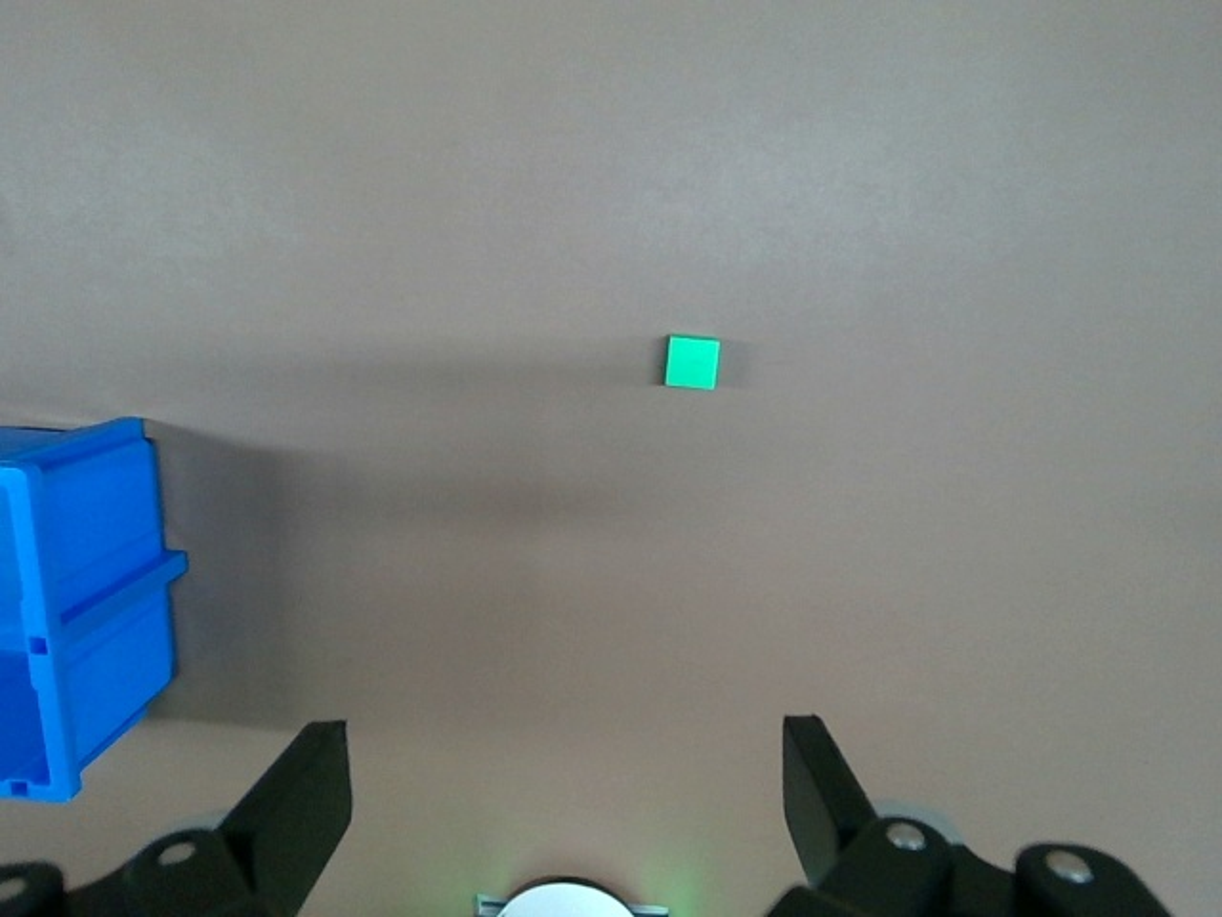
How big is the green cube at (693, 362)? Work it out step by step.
True size ≈ 3.6 cm
Edge pixels: (666, 360), (716, 365)
Apparent size = √((716 − 666)² + (365 − 360)²) = 50 px
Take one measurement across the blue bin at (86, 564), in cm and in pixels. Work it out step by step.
True size ≈ 25.1 cm
Edge pixels: (93, 426), (93, 759)
Apparent size = 759 − 426 = 333 px
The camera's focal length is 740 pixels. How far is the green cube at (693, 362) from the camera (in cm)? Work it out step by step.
Distance = focal length × true size / apparent size = 740 × 3.6 / 50 = 53.3 cm
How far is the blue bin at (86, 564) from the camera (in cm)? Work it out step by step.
Distance = focal length × true size / apparent size = 740 × 25.1 / 333 = 55.8 cm
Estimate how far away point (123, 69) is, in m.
0.532
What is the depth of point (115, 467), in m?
0.562
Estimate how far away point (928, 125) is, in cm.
50.7
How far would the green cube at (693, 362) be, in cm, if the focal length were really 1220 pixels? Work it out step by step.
Distance = focal length × true size / apparent size = 1220 × 3.6 / 50 = 87.8 cm
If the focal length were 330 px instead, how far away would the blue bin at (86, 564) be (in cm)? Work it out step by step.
Distance = focal length × true size / apparent size = 330 × 25.1 / 333 = 24.9 cm
